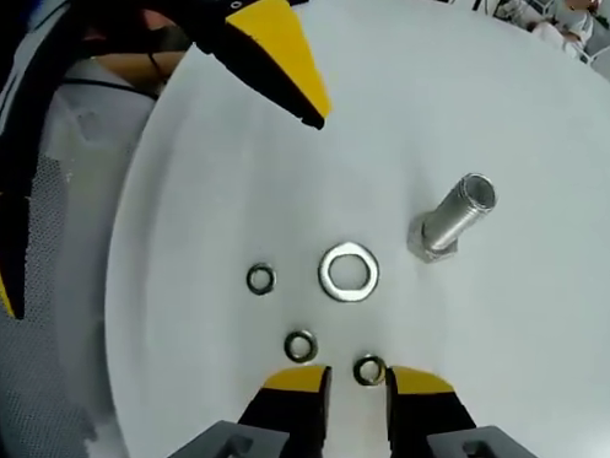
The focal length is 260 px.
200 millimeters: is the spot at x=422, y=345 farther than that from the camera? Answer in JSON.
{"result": false}
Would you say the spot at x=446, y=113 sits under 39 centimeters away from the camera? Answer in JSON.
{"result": true}
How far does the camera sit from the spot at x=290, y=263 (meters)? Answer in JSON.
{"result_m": 0.153}
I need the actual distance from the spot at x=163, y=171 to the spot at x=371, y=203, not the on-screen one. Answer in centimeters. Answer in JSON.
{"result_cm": 16.8}
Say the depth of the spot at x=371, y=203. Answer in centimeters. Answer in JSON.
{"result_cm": 16.0}
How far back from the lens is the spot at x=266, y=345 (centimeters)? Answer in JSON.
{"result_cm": 13.7}
